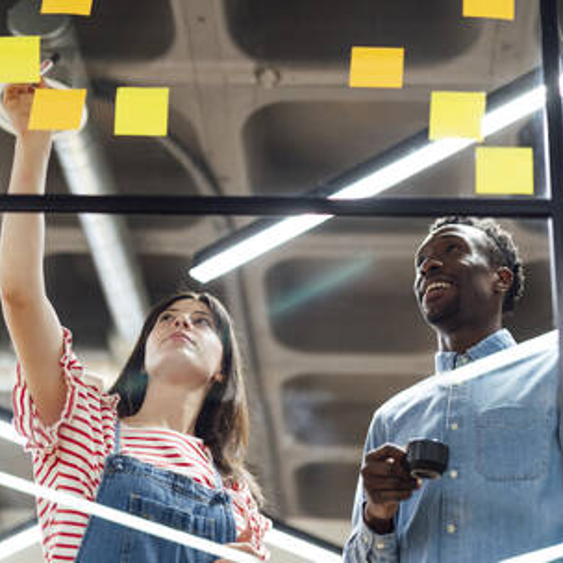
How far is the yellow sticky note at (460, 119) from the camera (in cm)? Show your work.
Edge pixels: (429, 114), (484, 114)
Actual size ~ 10.4 cm
Size in pixels = 484 - 429 = 55 px
Focal length ~ 1050 px
Depth = focal length * actual size / size in pixels = 1050 * 10.4 / 55 = 198.5 cm
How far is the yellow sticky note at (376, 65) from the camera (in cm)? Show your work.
Edge pixels: (349, 67), (404, 67)
Actual size ~ 10.9 cm
Size in pixels = 404 - 349 = 55 px
Depth = focal length * actual size / size in pixels = 1050 * 10.9 / 55 = 208.1 cm
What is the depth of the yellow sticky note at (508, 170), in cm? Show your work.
Edge pixels: (474, 170), (533, 170)
Actual size ~ 10.6 cm
Size in pixels = 533 - 474 = 59 px
Depth = focal length * actual size / size in pixels = 1050 * 10.6 / 59 = 188.6 cm
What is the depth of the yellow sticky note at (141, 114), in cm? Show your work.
Edge pixels: (114, 111), (168, 111)
Actual size ~ 10.7 cm
Size in pixels = 168 - 114 = 54 px
Depth = focal length * actual size / size in pixels = 1050 * 10.7 / 54 = 208.1 cm
